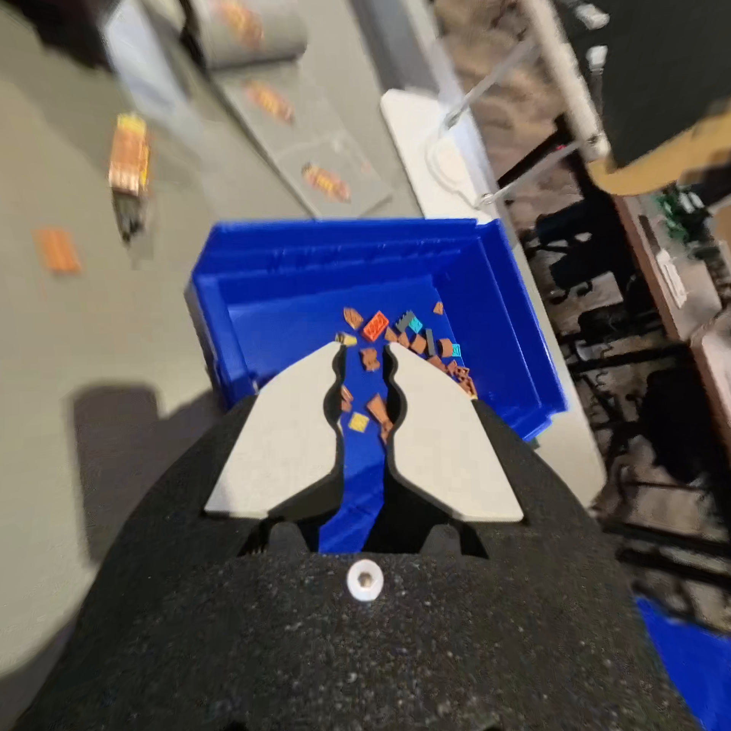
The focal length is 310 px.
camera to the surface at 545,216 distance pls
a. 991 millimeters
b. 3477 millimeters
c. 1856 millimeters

c

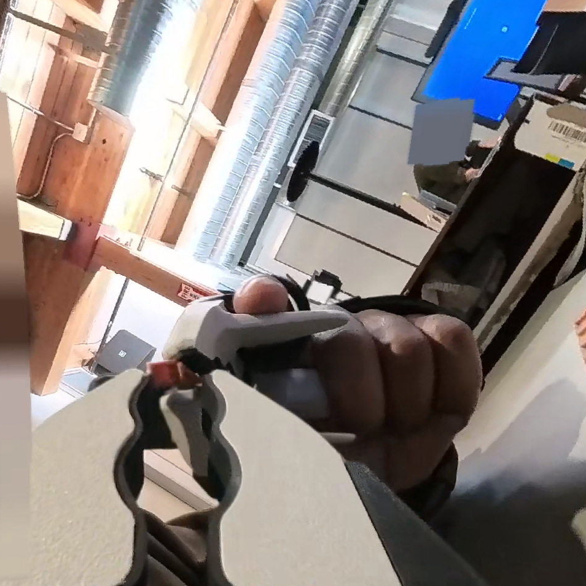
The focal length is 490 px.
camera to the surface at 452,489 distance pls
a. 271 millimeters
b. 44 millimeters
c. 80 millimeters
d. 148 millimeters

a

